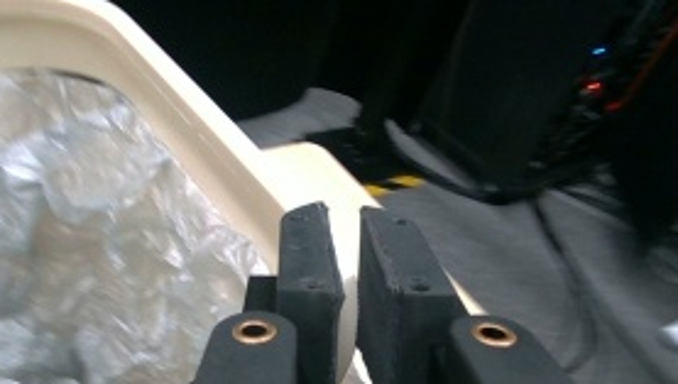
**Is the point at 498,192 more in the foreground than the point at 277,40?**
no

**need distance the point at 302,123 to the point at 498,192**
approx. 0.71 m

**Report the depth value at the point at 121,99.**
approx. 0.19 m

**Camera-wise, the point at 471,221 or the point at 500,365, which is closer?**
the point at 500,365

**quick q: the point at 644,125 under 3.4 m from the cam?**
yes

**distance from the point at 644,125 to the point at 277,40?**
approx. 1.29 m

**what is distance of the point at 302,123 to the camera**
approx. 1.80 m

